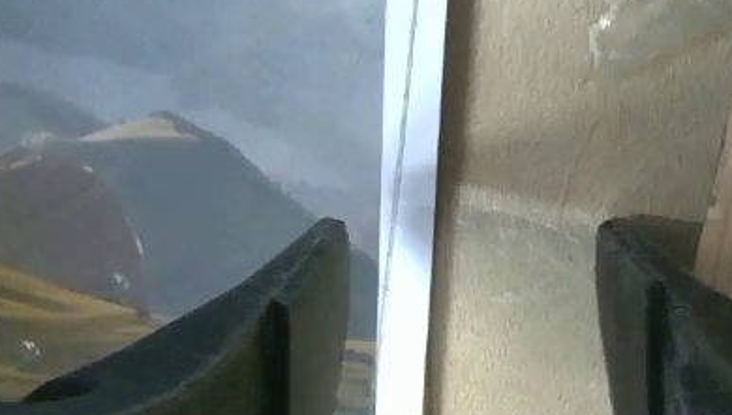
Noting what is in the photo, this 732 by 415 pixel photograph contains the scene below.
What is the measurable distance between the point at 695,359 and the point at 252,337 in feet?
0.158

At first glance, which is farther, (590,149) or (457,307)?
(457,307)

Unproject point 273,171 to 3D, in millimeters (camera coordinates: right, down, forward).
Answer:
(-19, -8, 179)

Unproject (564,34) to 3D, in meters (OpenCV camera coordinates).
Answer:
(0.034, -0.029, 0.135)

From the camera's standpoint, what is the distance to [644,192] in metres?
0.140

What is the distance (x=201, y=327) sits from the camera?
0.099 metres

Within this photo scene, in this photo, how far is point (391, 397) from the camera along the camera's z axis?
19.2 cm

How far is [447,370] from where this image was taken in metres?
0.181

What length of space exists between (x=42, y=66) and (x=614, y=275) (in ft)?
0.475

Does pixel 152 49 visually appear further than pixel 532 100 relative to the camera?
Yes

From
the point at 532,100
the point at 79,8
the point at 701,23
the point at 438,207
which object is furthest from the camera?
the point at 79,8

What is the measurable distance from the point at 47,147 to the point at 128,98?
0.114 ft

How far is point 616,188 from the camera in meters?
0.142

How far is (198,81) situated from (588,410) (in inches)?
4.22

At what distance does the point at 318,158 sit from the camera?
0.171 meters

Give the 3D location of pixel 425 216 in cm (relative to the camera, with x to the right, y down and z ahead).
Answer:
(1.2, 0.2, 16.4)

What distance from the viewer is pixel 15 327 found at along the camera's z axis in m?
0.258

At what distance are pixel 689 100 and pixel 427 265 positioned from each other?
0.065 metres

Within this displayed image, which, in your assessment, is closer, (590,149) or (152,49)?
(590,149)

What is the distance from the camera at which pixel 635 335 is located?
10.7cm

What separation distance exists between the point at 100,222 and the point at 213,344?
0.134m

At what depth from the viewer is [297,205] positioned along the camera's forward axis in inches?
7.09

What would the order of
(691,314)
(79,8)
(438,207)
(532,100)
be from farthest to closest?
(79,8) > (438,207) > (532,100) > (691,314)
